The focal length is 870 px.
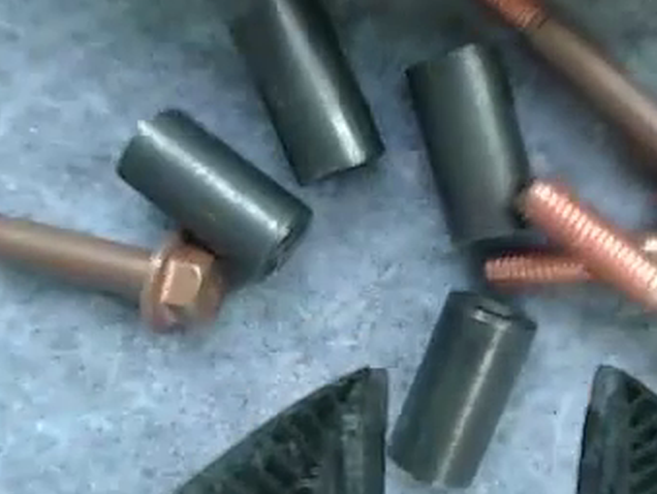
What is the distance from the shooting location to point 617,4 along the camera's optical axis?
0.157 metres

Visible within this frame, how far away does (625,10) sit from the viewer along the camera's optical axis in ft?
0.513

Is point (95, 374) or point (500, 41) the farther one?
point (95, 374)

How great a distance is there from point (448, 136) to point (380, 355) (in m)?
0.048

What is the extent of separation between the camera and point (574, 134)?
161mm

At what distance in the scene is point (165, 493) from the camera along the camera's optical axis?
0.625ft

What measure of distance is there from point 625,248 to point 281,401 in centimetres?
7.7

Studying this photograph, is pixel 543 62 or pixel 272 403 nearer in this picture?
pixel 543 62

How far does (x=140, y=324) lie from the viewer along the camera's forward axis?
0.618 ft

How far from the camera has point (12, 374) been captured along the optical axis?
0.197 metres

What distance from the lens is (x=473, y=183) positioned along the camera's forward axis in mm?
152

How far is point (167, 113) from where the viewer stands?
0.169m

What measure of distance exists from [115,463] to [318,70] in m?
0.094

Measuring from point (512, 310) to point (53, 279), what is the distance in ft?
0.316

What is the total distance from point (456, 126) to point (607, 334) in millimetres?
50

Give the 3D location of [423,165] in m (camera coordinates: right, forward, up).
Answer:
(0.018, 0.170, 0.016)

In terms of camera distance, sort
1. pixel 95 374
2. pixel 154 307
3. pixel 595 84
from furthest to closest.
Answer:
1. pixel 95 374
2. pixel 154 307
3. pixel 595 84

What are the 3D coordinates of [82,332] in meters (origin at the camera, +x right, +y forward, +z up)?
(-0.050, 0.192, -0.018)

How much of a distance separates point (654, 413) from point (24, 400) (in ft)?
0.445

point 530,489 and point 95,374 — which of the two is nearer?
point 530,489

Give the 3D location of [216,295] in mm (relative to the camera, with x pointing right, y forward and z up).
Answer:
(-21, 174, -9)

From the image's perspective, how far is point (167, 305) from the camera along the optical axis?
17.0 cm

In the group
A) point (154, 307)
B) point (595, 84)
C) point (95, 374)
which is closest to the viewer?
point (595, 84)
